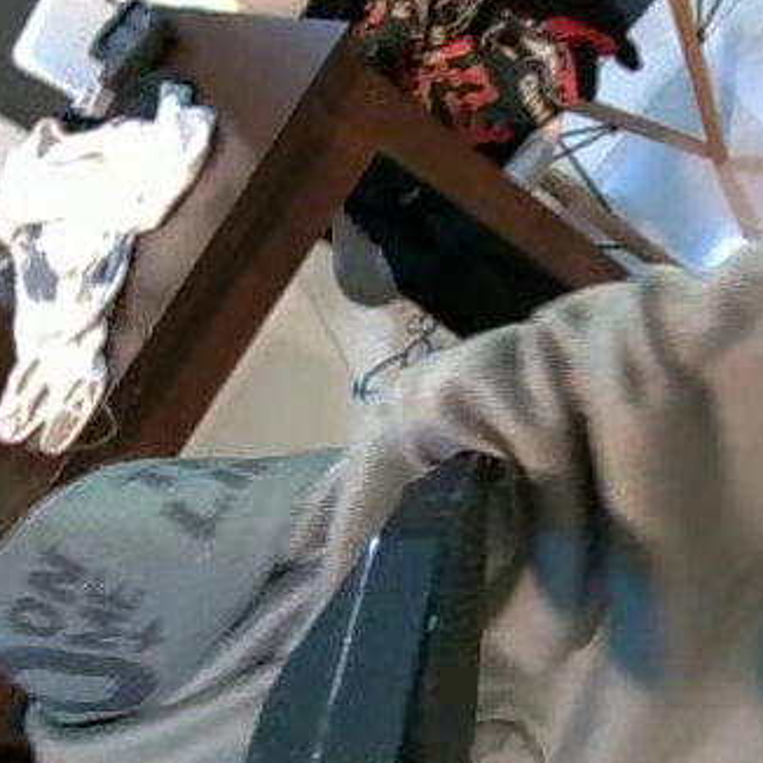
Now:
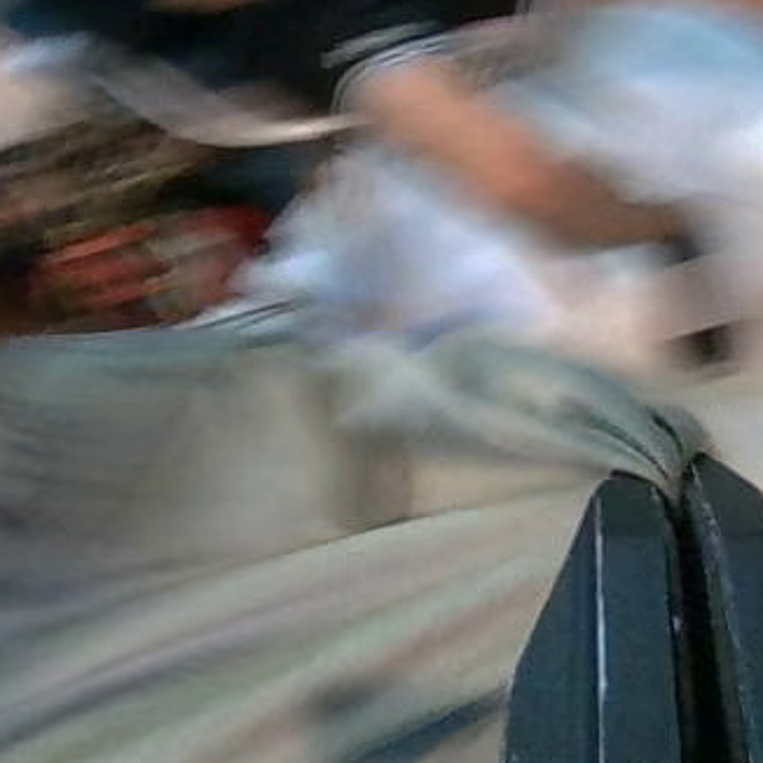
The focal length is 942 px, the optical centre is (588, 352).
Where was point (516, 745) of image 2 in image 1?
on the gripper
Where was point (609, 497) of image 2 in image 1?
on the gripper
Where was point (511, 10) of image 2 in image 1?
out of view
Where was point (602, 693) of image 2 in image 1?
on the gripper
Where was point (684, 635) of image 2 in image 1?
on the gripper
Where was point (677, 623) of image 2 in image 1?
on the gripper
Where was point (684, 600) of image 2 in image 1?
on the gripper
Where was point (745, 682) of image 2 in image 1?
on the gripper
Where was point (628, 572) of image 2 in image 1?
on the gripper
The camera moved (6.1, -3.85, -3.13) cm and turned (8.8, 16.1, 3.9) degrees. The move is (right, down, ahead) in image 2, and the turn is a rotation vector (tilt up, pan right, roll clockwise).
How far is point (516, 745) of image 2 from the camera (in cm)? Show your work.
In image 1: it moves with the camera, so can't triangulate
Depth ≈ 7.2 cm
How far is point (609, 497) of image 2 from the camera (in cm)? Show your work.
In image 1: it moves with the camera, so can't triangulate
Depth ≈ 9.6 cm
